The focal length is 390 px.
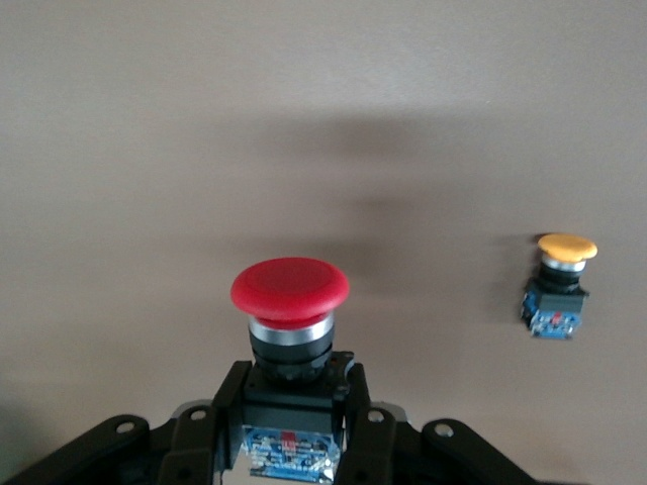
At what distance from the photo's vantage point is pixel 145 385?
0.41 meters

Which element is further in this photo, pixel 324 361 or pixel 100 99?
pixel 100 99

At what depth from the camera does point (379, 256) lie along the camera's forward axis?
1.102 ft

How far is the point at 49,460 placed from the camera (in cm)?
9.6

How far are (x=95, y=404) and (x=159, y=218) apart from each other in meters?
0.24

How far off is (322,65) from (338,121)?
0.04m

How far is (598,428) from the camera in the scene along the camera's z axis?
36.9 centimetres

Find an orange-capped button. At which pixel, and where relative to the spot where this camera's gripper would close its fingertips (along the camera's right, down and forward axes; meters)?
(559, 285), offset (0.190, -0.028, 0.135)

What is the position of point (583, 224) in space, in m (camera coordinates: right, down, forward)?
(0.205, -0.015, 0.308)

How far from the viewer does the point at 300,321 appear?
0.411 ft

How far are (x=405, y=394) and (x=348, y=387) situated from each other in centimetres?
27.1

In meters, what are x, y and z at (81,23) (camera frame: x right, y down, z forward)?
(-0.189, -0.170, 0.299)

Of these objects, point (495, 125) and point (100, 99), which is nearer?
point (495, 125)

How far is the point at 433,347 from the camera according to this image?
0.36m

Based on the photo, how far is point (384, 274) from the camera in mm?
341

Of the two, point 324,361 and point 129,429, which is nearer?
point 129,429

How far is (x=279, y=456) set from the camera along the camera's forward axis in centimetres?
14.4

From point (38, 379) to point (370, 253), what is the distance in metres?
0.39
